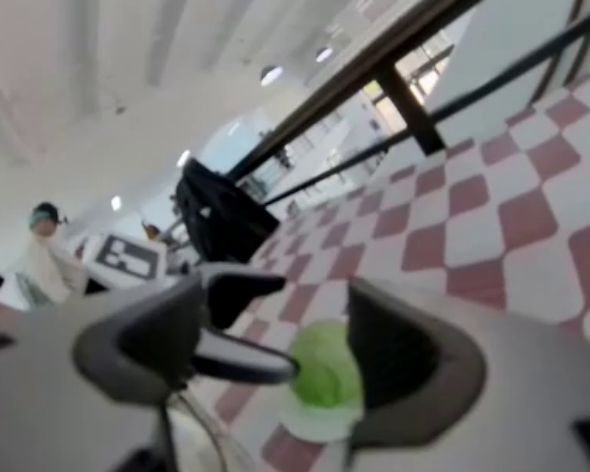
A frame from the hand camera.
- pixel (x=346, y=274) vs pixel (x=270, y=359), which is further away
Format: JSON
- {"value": "pixel (x=346, y=274)"}
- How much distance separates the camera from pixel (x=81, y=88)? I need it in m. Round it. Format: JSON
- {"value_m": 2.22}
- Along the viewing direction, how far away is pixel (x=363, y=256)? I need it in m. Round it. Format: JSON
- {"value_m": 0.40}
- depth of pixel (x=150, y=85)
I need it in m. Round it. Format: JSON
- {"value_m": 3.54}
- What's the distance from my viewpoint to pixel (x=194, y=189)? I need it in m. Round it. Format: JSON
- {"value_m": 0.75}
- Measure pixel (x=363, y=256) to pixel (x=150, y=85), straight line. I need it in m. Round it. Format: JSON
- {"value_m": 5.31}
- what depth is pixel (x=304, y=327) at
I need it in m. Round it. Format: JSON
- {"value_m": 0.36}
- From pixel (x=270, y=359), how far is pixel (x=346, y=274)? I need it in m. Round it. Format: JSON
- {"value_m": 0.24}
